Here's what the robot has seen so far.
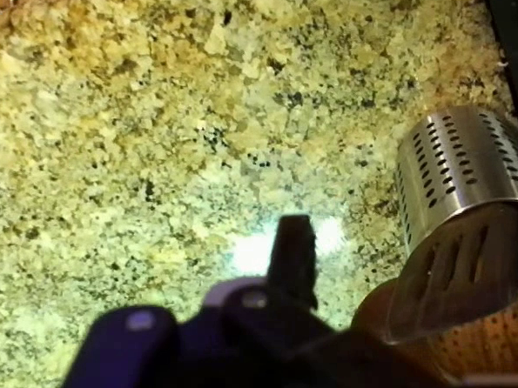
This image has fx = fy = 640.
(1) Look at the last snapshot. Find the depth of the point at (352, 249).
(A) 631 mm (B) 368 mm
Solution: A
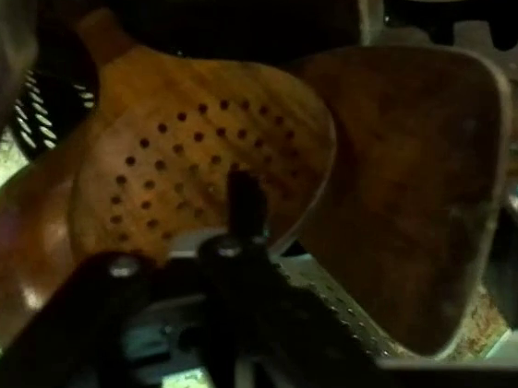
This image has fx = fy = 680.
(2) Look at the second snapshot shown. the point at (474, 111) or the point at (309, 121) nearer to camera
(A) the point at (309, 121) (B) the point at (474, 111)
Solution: B
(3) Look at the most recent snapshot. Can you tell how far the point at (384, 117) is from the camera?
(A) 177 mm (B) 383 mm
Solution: A
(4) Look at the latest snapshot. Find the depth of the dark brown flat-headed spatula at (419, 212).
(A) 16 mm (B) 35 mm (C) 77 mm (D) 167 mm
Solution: D
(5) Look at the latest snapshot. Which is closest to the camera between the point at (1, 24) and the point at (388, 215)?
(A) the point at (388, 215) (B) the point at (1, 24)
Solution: B
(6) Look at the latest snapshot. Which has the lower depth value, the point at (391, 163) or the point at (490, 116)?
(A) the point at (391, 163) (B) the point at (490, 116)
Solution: B
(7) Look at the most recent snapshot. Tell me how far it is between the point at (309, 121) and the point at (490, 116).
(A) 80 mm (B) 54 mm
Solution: B
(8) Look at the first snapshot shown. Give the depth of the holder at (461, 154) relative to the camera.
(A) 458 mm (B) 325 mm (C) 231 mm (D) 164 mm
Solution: A
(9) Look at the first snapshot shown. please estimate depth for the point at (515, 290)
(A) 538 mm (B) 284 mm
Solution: B
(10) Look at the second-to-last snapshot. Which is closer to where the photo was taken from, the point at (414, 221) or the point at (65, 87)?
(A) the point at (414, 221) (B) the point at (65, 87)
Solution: A
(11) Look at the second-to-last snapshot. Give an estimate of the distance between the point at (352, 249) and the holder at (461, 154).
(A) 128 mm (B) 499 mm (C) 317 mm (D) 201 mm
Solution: D
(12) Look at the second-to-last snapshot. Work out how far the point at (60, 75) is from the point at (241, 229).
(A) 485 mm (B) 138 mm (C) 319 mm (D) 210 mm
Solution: D
